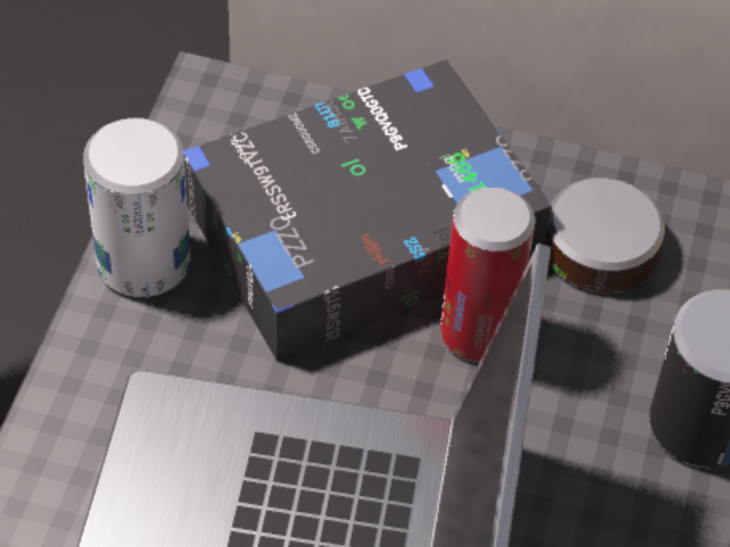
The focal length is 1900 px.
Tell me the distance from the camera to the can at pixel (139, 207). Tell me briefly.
Somewhere near 1.26 meters.
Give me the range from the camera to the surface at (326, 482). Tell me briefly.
1.24 meters, roughly.
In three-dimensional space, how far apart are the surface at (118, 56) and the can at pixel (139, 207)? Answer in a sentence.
That's roughly 1.09 meters.
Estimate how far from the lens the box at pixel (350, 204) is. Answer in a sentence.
I'd say 1.32 meters.
